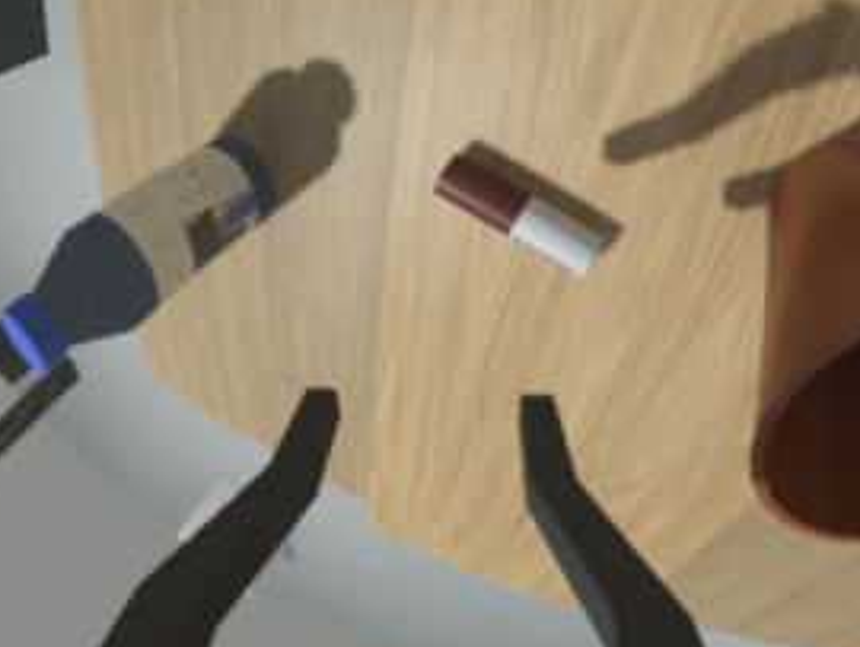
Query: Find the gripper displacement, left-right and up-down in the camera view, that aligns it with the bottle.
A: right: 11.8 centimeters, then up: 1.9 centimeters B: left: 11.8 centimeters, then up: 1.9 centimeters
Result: B
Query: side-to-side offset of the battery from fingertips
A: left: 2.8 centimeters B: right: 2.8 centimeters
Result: B
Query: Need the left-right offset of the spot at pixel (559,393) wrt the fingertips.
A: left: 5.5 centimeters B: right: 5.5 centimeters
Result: B
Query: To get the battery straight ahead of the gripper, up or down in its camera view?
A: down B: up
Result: B
